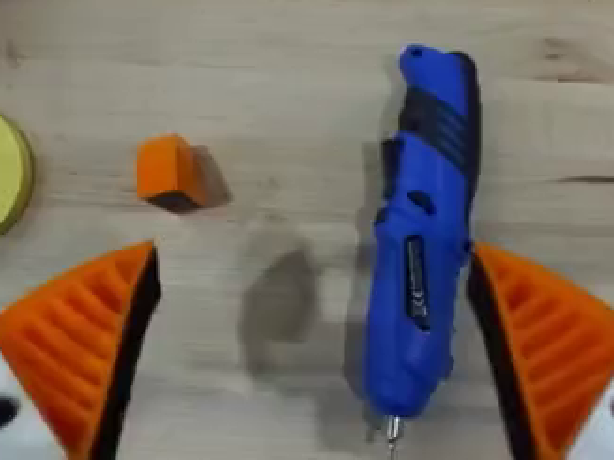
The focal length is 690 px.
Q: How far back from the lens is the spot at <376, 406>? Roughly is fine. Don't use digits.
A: Three hundred seventy-nine millimetres.
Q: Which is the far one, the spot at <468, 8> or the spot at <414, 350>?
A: The spot at <468, 8>.
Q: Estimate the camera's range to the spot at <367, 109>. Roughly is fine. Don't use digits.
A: Four hundred twenty-five millimetres.
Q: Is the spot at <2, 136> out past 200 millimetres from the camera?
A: Yes.
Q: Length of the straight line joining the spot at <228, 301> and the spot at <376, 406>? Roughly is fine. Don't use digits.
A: One hundred eight millimetres.
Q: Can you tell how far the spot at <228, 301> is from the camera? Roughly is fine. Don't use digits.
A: Four hundred seventeen millimetres.
